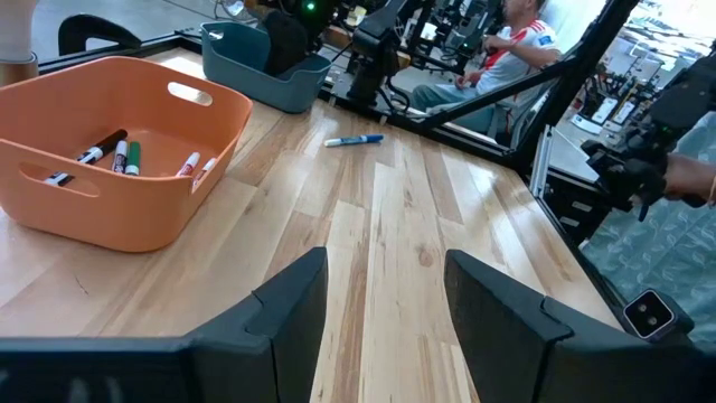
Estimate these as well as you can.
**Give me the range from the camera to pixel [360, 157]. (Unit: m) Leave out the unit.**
0.561

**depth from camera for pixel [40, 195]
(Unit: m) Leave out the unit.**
0.233

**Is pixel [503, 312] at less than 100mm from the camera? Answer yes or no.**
yes

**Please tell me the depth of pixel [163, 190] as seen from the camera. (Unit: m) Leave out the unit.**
0.236

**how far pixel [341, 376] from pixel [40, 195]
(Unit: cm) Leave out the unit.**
23.3

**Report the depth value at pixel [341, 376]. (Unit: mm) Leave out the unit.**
252

